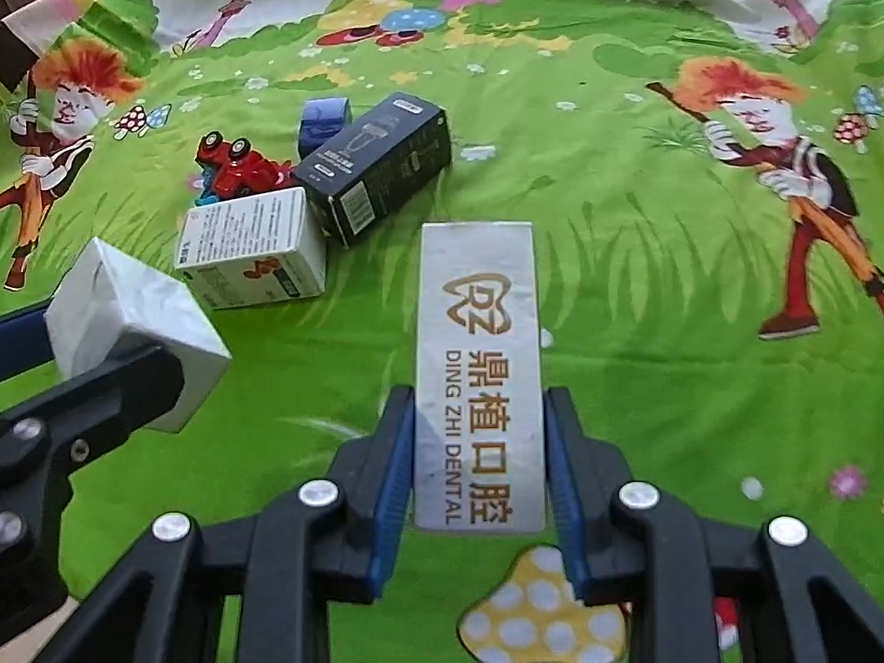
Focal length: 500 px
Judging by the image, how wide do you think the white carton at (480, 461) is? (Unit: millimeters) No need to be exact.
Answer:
Around 29 millimetres across.
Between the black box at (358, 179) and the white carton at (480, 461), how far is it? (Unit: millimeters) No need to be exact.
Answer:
They're about 166 millimetres apart.
